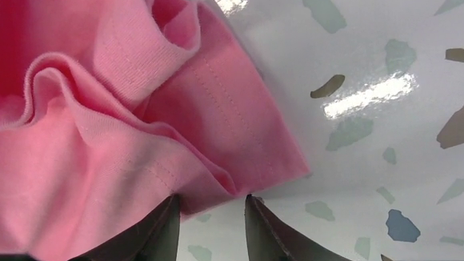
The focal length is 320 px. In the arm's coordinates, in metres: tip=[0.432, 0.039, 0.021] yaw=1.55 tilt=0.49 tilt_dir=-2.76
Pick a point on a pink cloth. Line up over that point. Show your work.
Pink cloth: at (106, 100)
Going straight down, the gripper lands at: (211, 203)
Error right in the picture: about -0.034 m
Error up in the picture: about 0.052 m
Picture right, in the arm's axes = (cos(yaw), sin(yaw)) = (cos(1.55), sin(1.55)) = (0.021, 1.000)
Picture up, in the arm's axes = (-sin(yaw), cos(yaw)) = (-1.000, 0.021)
Move = error right * picture right + error up * picture up = -0.034 * (0.021, 1.000) + 0.052 * (-1.000, 0.021) = (-0.053, -0.033) m
New position = tip + move = (0.432, 0.039) + (-0.053, -0.033) = (0.379, 0.006) m
Distance to move = sqrt((-0.053)^2 + (-0.033)^2) = 0.062 m
Lined up already (within 0.02 m)? 0.062 >= 0.02, so no
